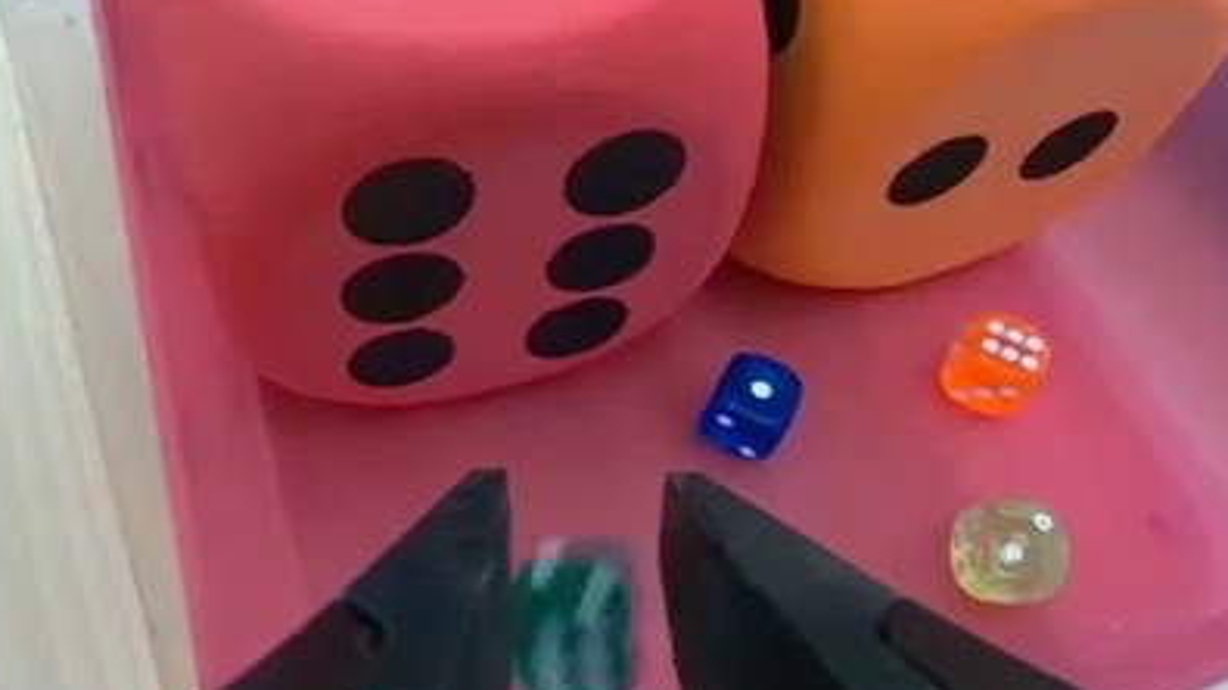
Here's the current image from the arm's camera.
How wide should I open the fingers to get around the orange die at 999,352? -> 16 millimetres
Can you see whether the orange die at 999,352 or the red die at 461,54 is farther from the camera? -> the orange die
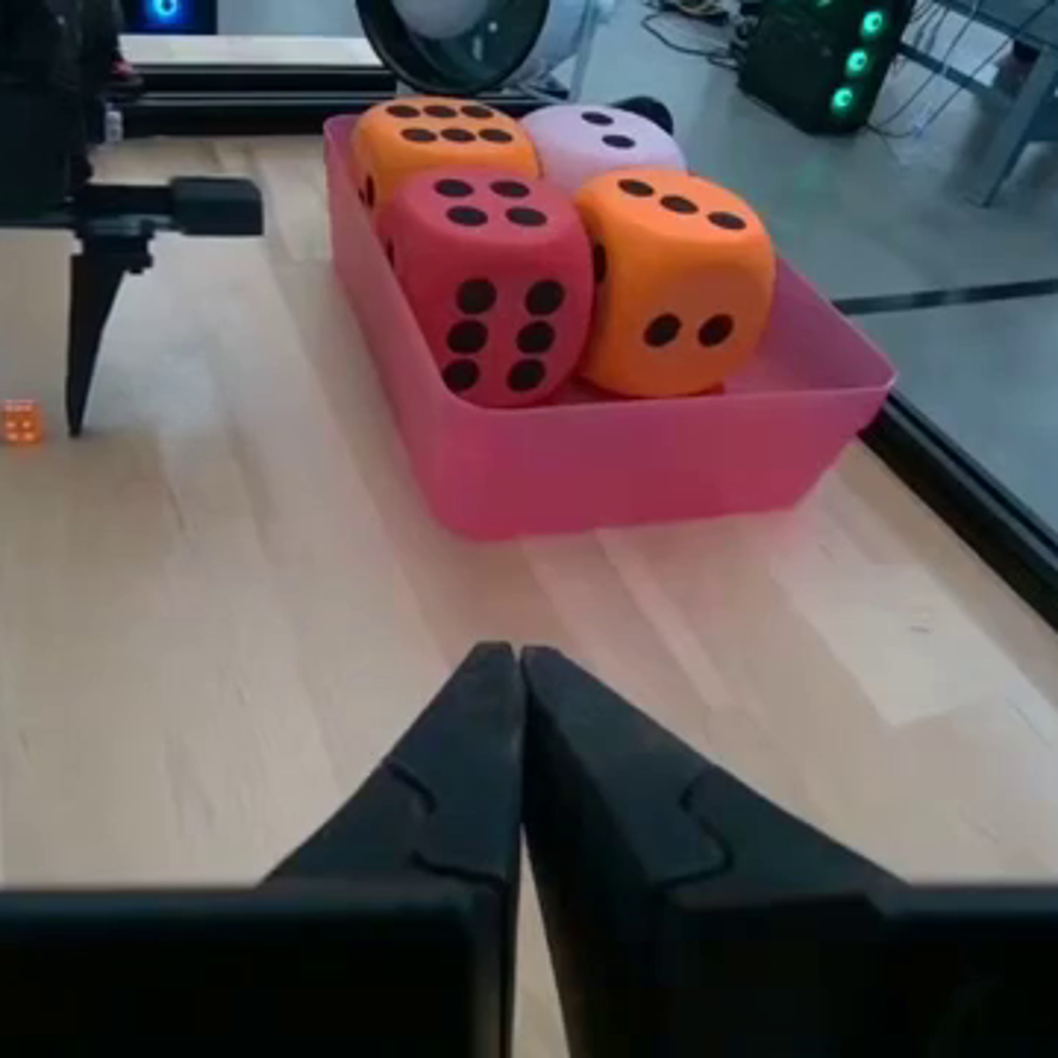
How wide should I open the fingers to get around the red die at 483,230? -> 76 millimetres
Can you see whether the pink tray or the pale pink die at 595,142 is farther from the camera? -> the pale pink die
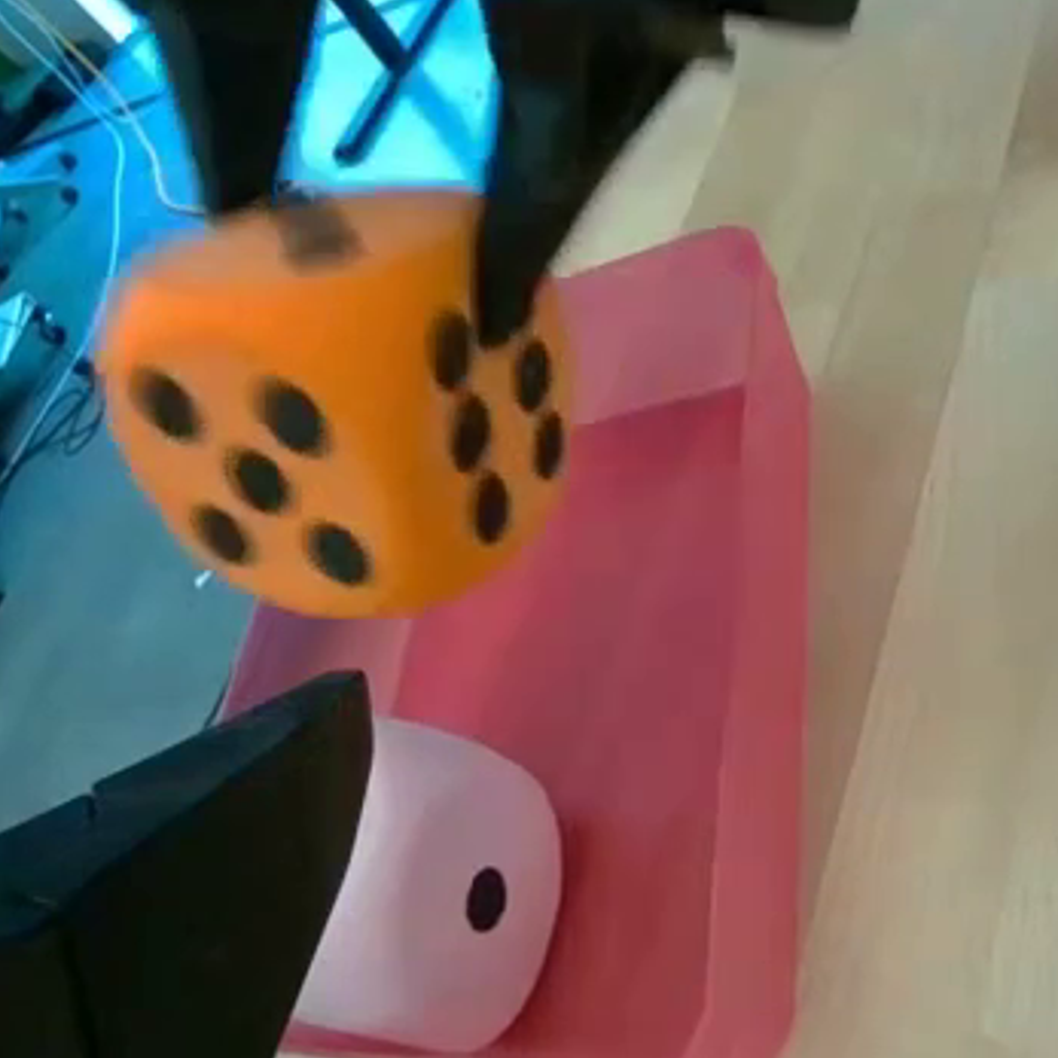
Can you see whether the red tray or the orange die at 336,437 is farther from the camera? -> the red tray
